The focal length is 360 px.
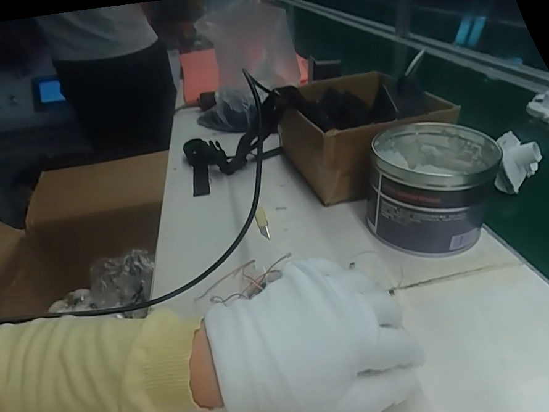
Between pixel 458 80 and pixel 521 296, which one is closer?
pixel 521 296

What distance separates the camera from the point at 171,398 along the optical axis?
0.21 m

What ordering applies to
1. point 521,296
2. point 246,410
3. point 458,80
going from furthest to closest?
point 458,80 → point 521,296 → point 246,410

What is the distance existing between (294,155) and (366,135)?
0.599 feet

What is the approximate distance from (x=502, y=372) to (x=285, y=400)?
0.629 feet

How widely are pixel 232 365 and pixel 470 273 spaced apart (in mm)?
280

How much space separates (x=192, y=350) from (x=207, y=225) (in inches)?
16.66

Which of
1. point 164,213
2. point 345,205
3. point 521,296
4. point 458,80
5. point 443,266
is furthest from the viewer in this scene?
point 458,80

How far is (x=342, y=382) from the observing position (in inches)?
8.64

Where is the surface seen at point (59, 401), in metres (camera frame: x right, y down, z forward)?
(-0.138, 0.126, 0.234)

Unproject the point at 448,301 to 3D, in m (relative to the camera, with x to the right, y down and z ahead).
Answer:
(0.167, 0.091, 0.348)

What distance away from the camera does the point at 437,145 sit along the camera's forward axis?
456 mm

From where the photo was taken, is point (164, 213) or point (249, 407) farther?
point (164, 213)

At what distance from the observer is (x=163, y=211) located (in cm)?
59.4

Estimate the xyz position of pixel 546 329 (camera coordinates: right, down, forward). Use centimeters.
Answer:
(23.6, 10.7, 31.4)

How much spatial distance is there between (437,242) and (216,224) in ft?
1.20

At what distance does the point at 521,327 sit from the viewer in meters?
0.32

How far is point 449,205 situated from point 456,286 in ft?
0.27

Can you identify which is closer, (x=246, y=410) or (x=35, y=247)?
(x=246, y=410)

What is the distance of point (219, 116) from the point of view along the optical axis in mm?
735

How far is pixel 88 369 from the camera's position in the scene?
22.9 cm

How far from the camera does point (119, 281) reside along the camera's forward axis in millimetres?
606

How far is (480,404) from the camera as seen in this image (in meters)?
0.27
